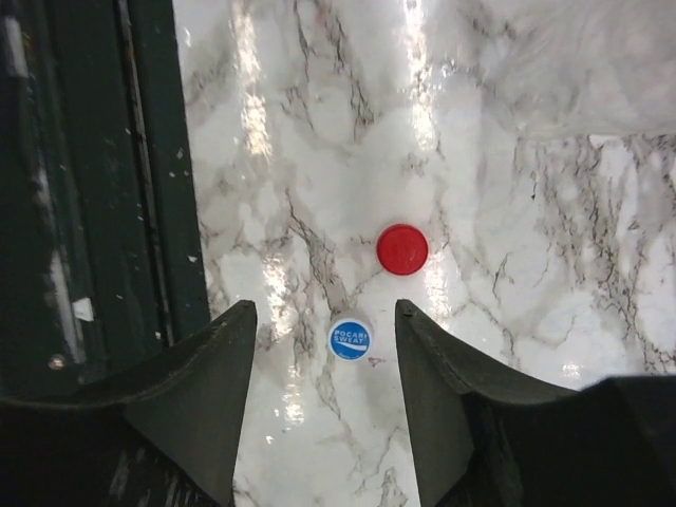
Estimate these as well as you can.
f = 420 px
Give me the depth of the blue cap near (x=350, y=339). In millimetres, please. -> Its depth is about 261 mm.
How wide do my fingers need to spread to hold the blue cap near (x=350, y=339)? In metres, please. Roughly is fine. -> Something like 0.03 m.
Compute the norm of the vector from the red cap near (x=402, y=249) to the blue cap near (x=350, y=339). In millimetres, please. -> The distance is about 65 mm.
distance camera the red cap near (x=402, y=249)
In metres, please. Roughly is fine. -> Estimated at 0.26 m.
